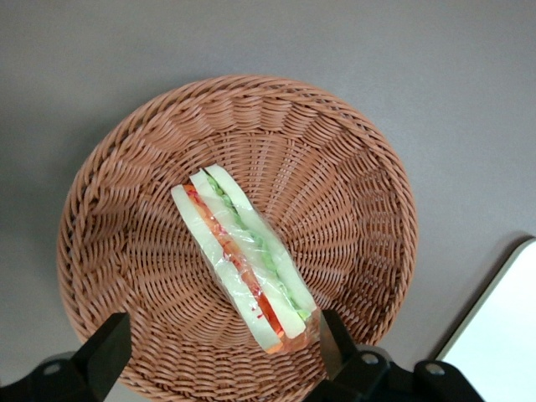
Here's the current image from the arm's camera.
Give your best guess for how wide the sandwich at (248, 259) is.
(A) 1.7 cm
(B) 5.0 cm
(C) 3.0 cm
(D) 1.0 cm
B

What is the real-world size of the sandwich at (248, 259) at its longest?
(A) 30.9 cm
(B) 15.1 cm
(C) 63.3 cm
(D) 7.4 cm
B

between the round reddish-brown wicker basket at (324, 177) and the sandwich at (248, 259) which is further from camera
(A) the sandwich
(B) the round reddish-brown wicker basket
B

